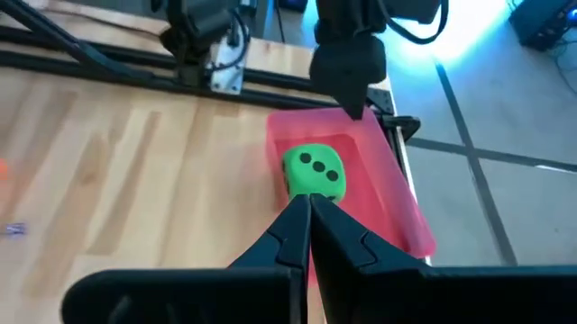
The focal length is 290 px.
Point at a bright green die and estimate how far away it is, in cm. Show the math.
Position in the image: (313, 169)
Endpoints: (284, 173), (343, 173)
Size in pixels = 343 - 284 = 59 px
Physical size ≈ 8.1 cm
Distance = focal length × physical size / size in pixels = 290 × 8.1 / 59 = 39.8 cm
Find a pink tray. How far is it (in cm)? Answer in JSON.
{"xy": [380, 202], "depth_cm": 48.6}
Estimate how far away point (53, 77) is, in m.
0.478
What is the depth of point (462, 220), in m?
1.536
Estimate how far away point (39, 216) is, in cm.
36.9
